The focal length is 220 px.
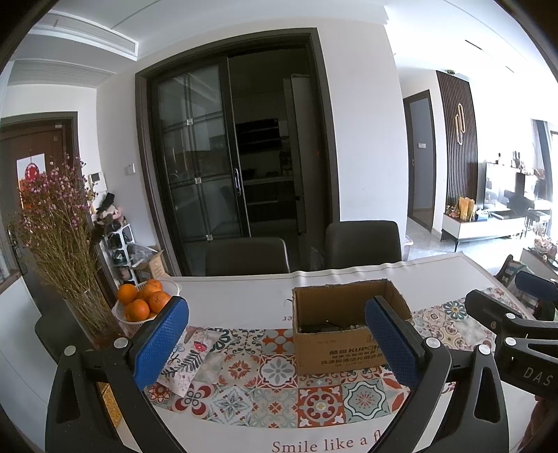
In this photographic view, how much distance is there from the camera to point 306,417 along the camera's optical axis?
308mm

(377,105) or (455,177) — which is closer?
(377,105)

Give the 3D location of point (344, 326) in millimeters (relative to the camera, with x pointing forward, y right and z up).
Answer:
(517, 181, -239)

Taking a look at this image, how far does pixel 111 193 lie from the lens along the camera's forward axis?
161.5 centimetres

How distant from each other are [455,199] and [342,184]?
80.98 inches

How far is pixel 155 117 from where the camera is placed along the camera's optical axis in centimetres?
144.1

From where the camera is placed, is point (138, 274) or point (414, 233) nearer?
point (138, 274)

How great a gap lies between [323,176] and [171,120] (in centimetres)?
138.1

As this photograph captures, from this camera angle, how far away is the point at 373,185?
4.864ft

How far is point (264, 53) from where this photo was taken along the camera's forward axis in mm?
1320

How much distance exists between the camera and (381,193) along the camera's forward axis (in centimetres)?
150.2

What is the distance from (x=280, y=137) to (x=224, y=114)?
1.872m

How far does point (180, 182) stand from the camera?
1685 millimetres

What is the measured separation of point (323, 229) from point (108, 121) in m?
2.311

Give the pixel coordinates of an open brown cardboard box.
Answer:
(344, 330)

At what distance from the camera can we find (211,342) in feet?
1.645

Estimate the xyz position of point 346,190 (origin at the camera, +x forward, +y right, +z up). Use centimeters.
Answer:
(151.0, 51.6, 34.6)

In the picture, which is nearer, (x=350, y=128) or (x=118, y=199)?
(x=350, y=128)
